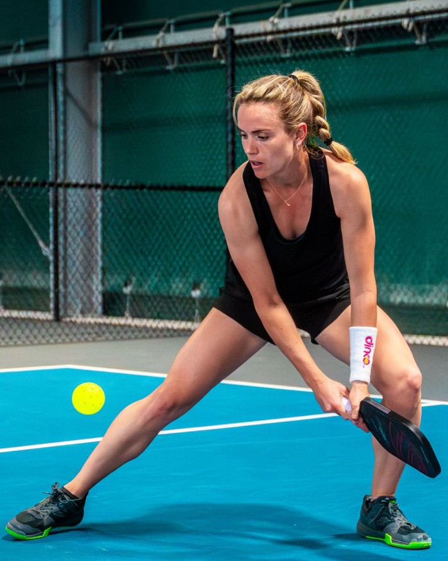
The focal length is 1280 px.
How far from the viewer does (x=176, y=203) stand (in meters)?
13.8

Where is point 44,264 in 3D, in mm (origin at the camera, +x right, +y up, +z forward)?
(-2075, 185, 14913)

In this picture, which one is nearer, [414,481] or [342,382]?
[414,481]

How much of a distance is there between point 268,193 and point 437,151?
7.82 meters

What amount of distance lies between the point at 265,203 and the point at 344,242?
26 cm

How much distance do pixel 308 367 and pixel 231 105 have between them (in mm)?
8739

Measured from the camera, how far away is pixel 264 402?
7.24 metres

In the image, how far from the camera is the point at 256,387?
7.95 m

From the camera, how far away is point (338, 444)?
227 inches

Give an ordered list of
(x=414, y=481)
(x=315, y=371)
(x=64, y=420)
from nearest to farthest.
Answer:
1. (x=315, y=371)
2. (x=414, y=481)
3. (x=64, y=420)

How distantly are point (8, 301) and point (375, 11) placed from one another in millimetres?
6137

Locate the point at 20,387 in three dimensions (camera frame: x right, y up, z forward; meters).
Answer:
(-1.27, -0.67, 8.02)

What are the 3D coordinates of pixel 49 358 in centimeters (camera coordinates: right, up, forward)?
(-134, -60, 986)

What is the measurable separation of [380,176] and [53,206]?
3.64 metres

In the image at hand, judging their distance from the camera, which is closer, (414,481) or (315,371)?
(315,371)

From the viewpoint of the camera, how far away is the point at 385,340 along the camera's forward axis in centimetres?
389

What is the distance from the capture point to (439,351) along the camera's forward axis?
10414 millimetres

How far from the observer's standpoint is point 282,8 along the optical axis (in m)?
12.7

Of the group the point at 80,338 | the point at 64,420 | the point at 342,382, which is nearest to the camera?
the point at 64,420

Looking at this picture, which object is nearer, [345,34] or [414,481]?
[414,481]

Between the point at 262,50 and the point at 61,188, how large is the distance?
9.22 ft

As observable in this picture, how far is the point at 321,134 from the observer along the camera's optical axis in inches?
151

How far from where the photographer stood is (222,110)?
521 inches
